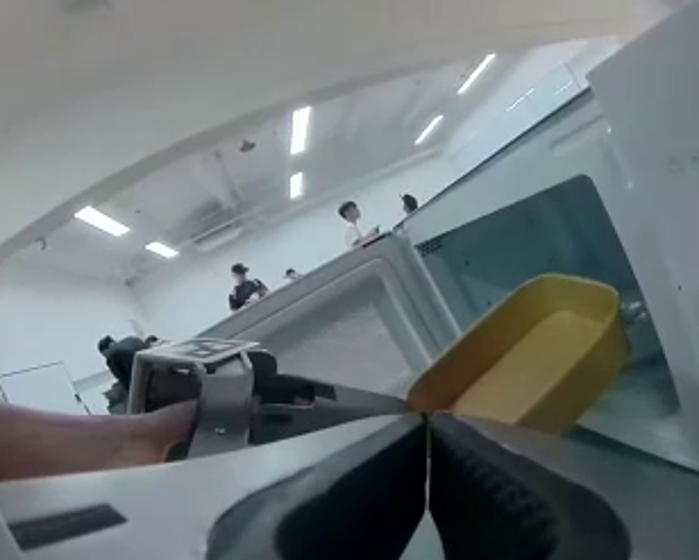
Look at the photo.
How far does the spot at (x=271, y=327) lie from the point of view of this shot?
0.40 metres.
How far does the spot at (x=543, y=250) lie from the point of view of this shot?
0.45 metres.
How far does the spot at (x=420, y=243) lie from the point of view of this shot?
0.39 metres.
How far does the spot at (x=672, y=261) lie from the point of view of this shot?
0.08 metres.
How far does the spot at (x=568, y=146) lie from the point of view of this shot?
0.13 metres.
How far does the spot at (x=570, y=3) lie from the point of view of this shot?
2.50 metres.
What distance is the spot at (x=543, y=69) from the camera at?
3.93 metres.
